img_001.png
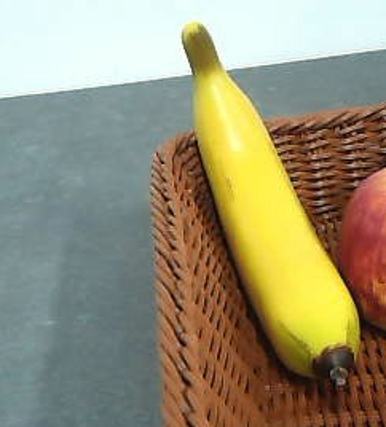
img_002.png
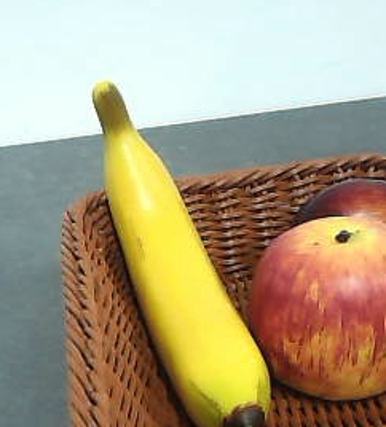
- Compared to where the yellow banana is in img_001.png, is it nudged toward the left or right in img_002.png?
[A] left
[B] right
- [A]
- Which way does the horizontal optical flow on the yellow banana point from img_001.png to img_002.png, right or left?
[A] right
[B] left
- [B]
